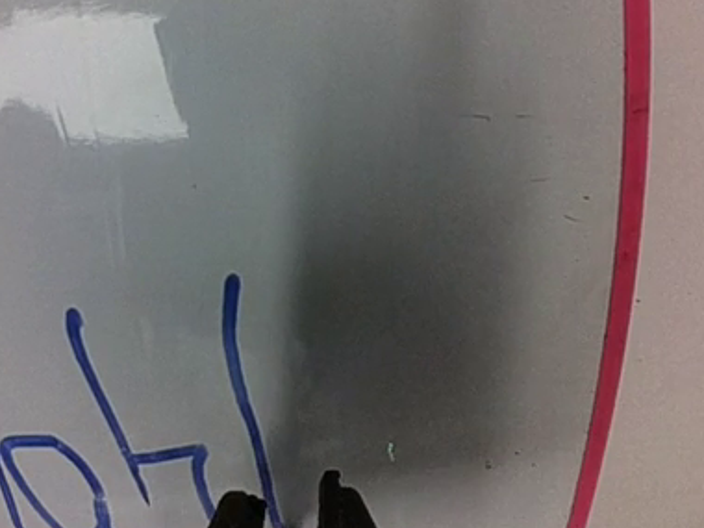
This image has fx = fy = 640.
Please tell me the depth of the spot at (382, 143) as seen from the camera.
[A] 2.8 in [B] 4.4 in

B

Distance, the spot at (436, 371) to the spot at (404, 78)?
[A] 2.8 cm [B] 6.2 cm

B

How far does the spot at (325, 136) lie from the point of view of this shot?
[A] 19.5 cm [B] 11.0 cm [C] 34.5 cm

B

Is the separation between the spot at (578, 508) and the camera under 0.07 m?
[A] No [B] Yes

A

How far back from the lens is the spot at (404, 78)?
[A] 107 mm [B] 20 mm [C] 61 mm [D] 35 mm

A

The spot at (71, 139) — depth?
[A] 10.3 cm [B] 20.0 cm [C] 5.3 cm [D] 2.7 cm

A

